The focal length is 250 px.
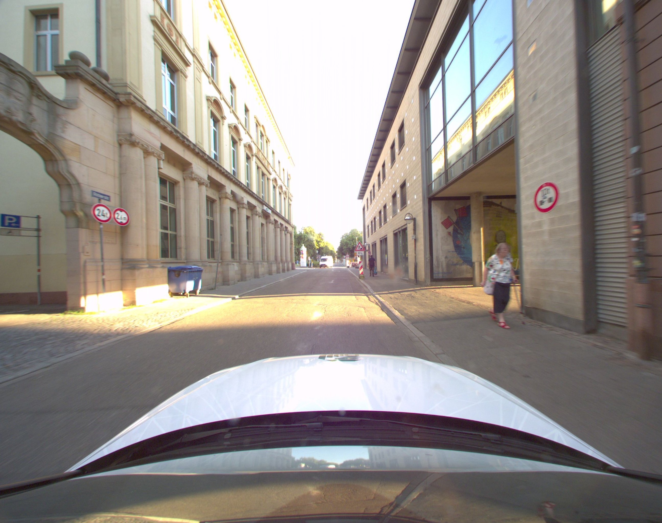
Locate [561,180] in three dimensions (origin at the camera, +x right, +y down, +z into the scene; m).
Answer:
(4.12, -1.43, 4.52)

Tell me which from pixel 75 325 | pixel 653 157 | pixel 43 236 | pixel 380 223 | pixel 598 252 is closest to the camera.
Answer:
pixel 653 157

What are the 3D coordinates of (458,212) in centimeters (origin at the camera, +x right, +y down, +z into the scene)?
(583, -224, 1182)

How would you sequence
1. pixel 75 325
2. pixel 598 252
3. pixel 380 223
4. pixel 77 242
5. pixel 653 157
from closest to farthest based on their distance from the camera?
pixel 653 157 < pixel 598 252 < pixel 75 325 < pixel 77 242 < pixel 380 223

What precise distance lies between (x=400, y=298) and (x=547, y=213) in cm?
545

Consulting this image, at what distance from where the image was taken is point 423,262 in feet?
39.1

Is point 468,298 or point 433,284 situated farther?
point 433,284

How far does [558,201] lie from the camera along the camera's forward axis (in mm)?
4567

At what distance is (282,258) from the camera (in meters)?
33.0

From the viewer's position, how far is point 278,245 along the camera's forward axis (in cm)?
3017

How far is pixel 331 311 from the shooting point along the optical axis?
25.0ft

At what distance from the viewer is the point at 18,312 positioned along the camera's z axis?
772 cm

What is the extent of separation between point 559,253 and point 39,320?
12.5 meters

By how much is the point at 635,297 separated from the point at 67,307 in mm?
13911

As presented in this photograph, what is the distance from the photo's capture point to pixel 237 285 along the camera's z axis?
53.0 feet

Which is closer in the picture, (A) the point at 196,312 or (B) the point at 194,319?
(B) the point at 194,319

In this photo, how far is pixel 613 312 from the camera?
3.86 m

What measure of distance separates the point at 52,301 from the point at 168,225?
16.6ft

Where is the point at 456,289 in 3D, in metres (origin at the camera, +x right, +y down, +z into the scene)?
(5.07, 1.24, 10.36)

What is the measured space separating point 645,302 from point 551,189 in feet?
7.75

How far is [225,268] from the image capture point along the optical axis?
1589 centimetres

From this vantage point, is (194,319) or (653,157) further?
(194,319)

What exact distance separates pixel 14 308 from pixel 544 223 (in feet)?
51.0
